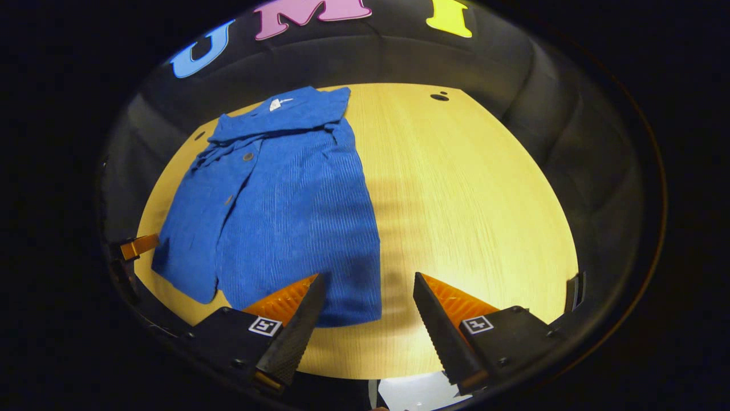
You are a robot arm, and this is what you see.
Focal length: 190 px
farther of the table at 467,205 and the point at 259,111 = point at 259,111
far object the point at 400,255 vs the point at 486,132 = point at 486,132
the point at 393,122 camera range (cm) = 32.3
distance the point at 404,174 to the table at 467,205 (cm) = 10.2
the point at 404,174 depth (cm) = 24.9
the point at 321,322 z-depth (cm) = 14.6
the point at 478,318 depth estimate (cm) = 6.6
